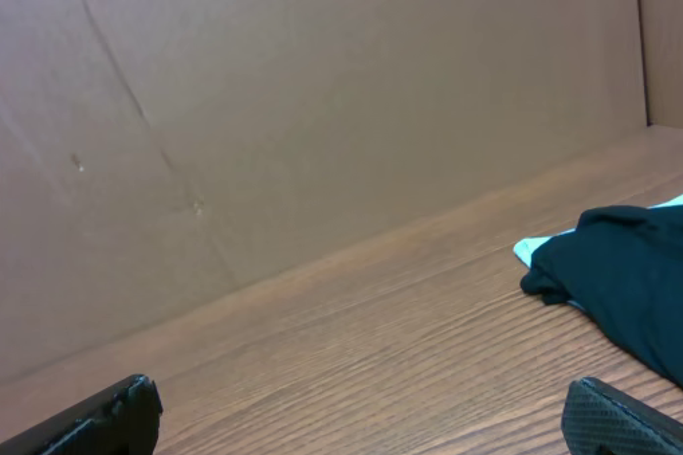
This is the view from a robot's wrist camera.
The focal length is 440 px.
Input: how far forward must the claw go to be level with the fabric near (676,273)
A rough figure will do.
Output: 8in
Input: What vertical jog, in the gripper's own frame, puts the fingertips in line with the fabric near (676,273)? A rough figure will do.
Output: 3in down
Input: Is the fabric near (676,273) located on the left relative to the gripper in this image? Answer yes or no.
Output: no
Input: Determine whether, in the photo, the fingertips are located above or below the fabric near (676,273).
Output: below
